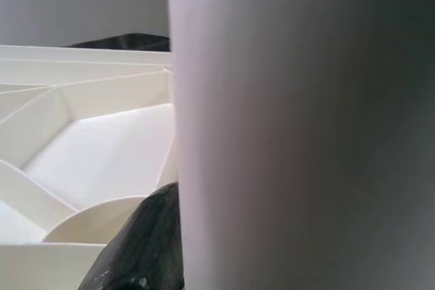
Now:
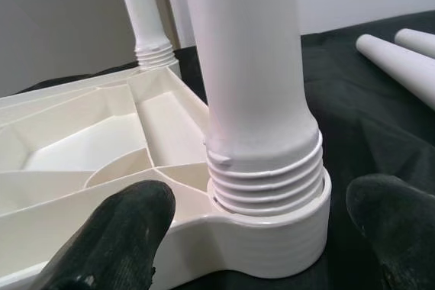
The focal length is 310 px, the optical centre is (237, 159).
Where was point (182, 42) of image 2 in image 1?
hidden
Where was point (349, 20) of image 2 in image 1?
out of view
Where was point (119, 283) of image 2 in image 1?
on the gripper
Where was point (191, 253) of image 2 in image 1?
out of view
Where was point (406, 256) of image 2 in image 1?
on the gripper
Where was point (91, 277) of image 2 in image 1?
on the gripper
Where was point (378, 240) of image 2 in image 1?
on the gripper
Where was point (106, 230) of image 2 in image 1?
on the gripper
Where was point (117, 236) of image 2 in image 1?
on the gripper
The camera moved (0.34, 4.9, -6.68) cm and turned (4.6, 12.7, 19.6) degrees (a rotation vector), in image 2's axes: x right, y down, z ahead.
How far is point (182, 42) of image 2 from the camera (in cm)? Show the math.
Same point in image 1: hidden, so can't triangulate
Estimated depth ≈ 56.6 cm
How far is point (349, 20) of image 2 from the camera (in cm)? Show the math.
Same point in image 1: out of view, so can't triangulate
Estimated depth ≈ 52.9 cm
